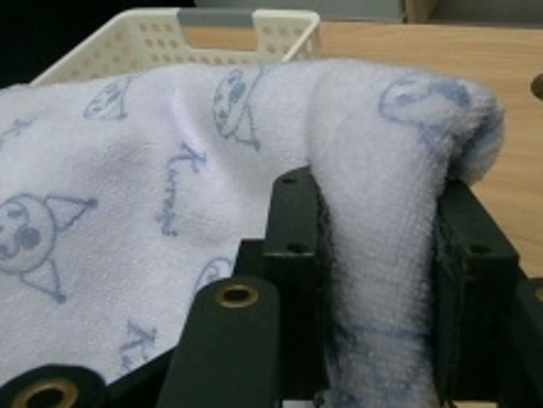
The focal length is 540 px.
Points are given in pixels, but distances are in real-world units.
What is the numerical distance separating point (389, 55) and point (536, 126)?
165 mm

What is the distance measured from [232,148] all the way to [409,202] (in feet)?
0.184

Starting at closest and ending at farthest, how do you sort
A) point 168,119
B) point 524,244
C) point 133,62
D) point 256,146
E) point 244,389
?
point 244,389, point 256,146, point 168,119, point 524,244, point 133,62

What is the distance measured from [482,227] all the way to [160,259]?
0.269 ft

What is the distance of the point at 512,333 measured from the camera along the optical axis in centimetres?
7.1

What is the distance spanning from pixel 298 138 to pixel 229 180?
0.024 meters

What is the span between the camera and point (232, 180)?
0.131 metres

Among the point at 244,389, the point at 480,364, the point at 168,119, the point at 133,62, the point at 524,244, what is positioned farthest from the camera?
the point at 133,62

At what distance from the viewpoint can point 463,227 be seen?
0.264 ft

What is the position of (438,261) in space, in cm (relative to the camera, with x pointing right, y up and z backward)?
(2.7, -0.9, -8.5)

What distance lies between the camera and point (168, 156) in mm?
142

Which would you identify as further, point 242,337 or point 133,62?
point 133,62

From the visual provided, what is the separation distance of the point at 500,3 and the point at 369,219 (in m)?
1.753

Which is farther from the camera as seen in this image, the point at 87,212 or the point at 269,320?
the point at 87,212

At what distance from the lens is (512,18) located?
150.0cm

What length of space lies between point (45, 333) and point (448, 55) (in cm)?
42.4

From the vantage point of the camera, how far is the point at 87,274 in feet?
0.451

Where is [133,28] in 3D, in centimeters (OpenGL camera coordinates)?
(-12.6, 16.3, -49.7)

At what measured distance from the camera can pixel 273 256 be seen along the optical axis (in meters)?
0.076

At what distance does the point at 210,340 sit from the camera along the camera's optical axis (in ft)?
0.206

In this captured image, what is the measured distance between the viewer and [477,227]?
8.0 centimetres

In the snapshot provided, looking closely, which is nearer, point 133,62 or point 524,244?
point 524,244

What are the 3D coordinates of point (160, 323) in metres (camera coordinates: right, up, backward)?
(-0.025, -0.027, -0.127)
